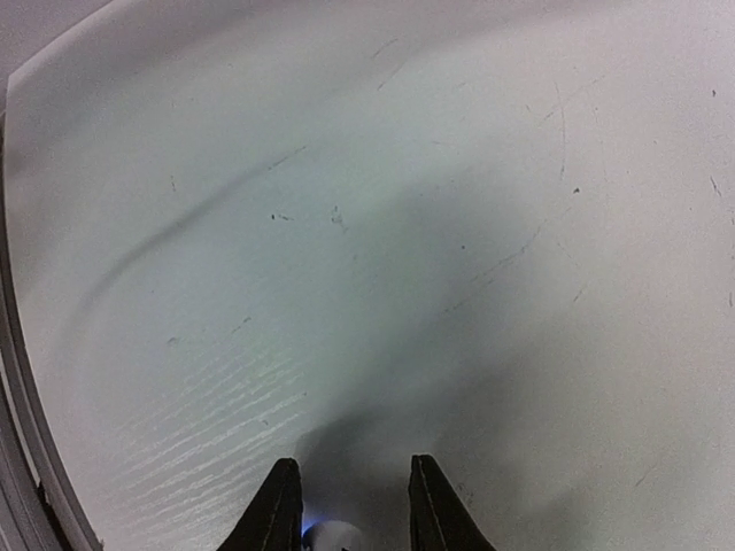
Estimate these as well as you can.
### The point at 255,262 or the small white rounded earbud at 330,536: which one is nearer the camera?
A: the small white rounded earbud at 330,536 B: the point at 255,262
A

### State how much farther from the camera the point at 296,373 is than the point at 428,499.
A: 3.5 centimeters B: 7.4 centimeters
A

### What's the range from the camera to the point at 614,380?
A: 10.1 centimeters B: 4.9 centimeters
A

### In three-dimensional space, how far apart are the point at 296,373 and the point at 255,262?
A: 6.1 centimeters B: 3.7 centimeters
B

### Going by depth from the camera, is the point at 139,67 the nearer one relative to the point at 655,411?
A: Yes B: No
B

